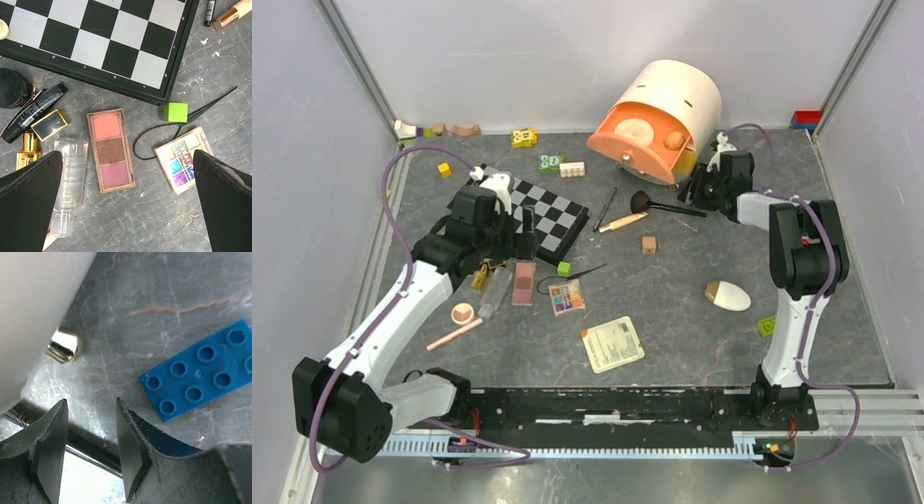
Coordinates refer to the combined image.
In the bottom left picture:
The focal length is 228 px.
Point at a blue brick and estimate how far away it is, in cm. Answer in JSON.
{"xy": [208, 367], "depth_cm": 12.2}
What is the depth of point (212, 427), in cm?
13.2
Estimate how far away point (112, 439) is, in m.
0.159
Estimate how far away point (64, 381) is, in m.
0.172
